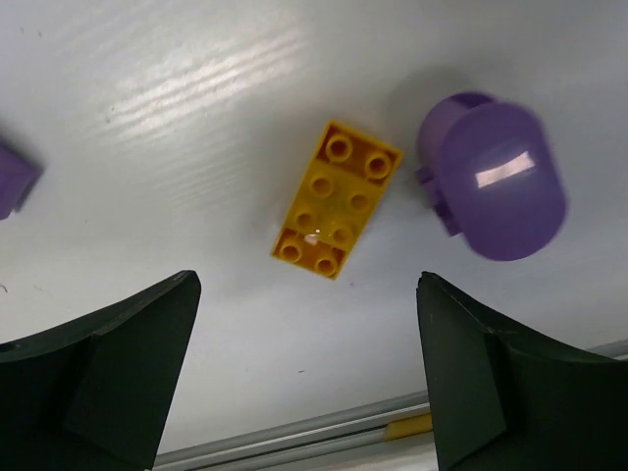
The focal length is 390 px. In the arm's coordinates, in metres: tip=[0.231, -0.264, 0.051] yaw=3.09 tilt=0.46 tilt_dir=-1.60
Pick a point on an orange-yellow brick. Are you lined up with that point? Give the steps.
Orange-yellow brick: at (351, 167)
Spot straight below the gripper: (300, 260)
Gap right in the picture ≈ 0.020 m
Gap up in the picture ≈ 0.041 m
Picture right, in the arm's axes = (cos(yaw), sin(yaw)) = (cos(3.09), sin(3.09)) = (-0.999, 0.052)
Picture up, in the arm's axes = (-sin(yaw), cos(yaw)) = (-0.052, -0.999)
Move = gap right × picture right + gap up × picture up = 0.020 × (-0.999, 0.052) + 0.041 × (-0.052, -0.999) = (-0.022, -0.040) m
New position = tip + move = (0.231, -0.264) + (-0.022, -0.040) = (0.209, -0.304) m
Length of the move = √((-0.022)² + (-0.040)²) = 0.046 m
Lined up (within 0.02 m)? 0.046 ≥ 0.02, so no
